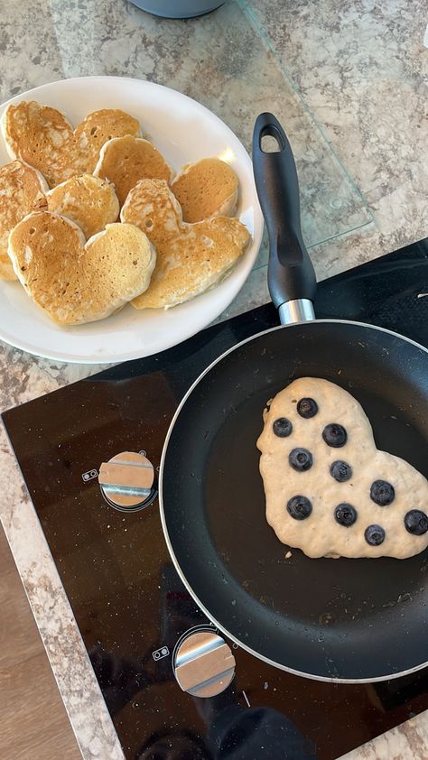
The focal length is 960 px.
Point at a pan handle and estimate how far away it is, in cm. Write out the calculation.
Position in the image: (283, 225)
Endpoints: (265, 113), (298, 320)
Apparent span = √((298 - 265)² + (320 - 113)²) = 210 px
Real span ≈ 16.1 cm
Distance = focal length × real span / apparent span = 960 × 16.1 / 210 = 73.6 cm
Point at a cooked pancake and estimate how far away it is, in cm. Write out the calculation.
Position in the image: (79, 265)
Endpoints: (9, 254), (148, 278)
Apparent span = √((148 - 9)² + (278 - 254)²) = 141 px
Real span ≈ 10.8 cm
Distance = focal length × real span / apparent span = 960 × 10.8 / 141 = 73.5 cm
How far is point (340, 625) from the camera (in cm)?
72.6
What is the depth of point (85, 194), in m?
0.739
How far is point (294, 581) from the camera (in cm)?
73.2
